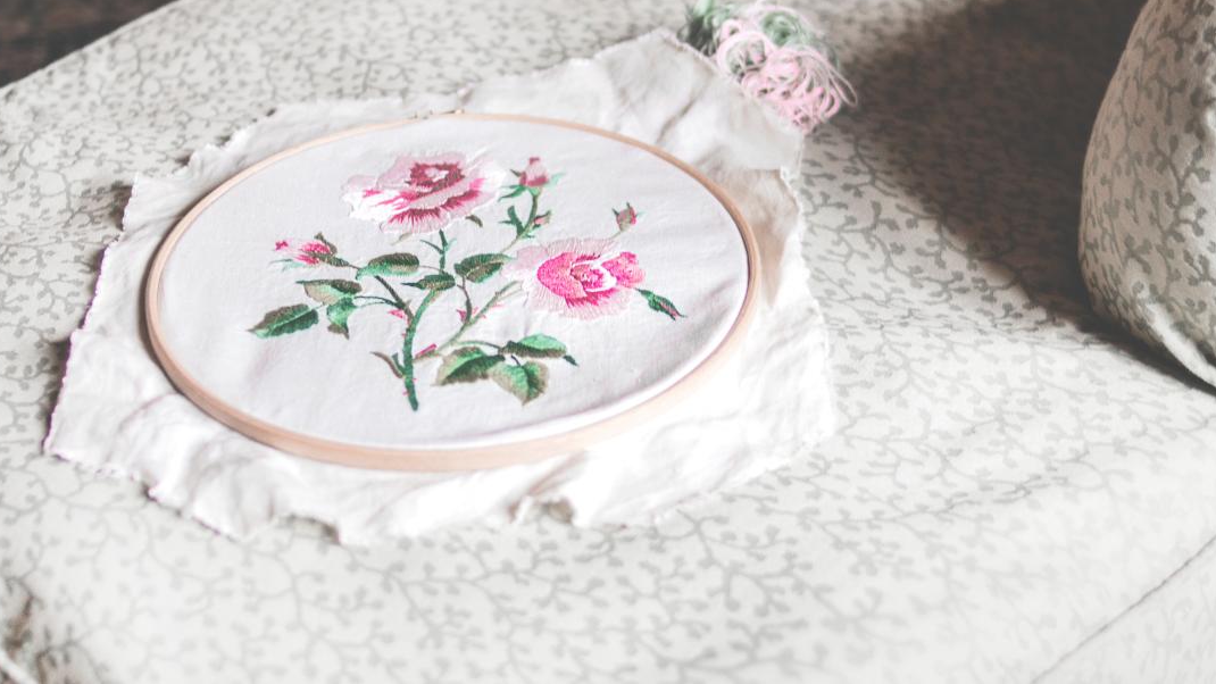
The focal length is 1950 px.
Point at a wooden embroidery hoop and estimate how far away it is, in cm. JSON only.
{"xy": [449, 455], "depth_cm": 68.6}
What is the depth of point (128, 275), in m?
0.770
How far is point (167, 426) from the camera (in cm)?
70.2
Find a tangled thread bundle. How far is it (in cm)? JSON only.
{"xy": [771, 57], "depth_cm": 89.6}
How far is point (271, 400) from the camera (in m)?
0.705
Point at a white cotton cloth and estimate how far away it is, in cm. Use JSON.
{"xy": [568, 485], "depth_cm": 68.6}
